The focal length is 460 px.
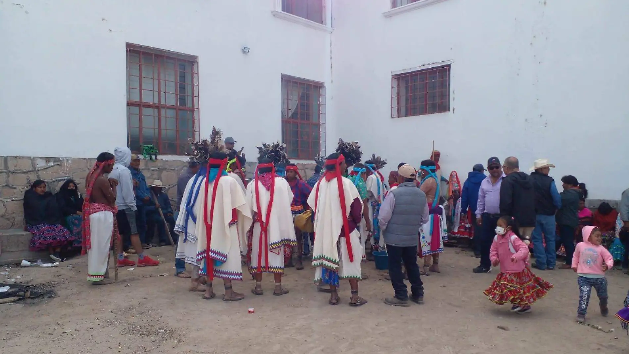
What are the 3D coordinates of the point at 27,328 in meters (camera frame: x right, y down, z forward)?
(-2.85, 1.50, 4.54)

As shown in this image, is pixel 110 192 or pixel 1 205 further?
pixel 1 205

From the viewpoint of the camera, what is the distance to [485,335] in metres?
4.42

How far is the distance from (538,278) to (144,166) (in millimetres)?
6836

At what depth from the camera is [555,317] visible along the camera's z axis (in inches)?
195

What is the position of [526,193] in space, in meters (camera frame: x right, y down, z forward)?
(3.11, 0.24, 6.70)

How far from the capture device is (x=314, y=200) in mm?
5516

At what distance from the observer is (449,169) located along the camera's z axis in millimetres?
9977

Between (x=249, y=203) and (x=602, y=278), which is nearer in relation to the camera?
(x=602, y=278)

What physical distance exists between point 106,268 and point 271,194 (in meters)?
2.51

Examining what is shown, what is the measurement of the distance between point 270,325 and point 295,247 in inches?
125

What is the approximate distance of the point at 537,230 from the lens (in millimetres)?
7277

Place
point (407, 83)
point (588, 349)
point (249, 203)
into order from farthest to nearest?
point (407, 83) > point (249, 203) > point (588, 349)

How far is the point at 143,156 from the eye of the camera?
8688mm

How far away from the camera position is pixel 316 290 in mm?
6023

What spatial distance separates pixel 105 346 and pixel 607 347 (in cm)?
452

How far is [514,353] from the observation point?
3.99 m

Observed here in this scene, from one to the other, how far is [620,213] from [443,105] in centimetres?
422

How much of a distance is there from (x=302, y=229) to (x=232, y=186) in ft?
5.50

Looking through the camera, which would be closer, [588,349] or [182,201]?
[588,349]

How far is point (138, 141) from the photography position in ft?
28.9

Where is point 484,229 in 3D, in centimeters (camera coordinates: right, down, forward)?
(266, 81, 713)

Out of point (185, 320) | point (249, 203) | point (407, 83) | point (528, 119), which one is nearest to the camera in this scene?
point (185, 320)
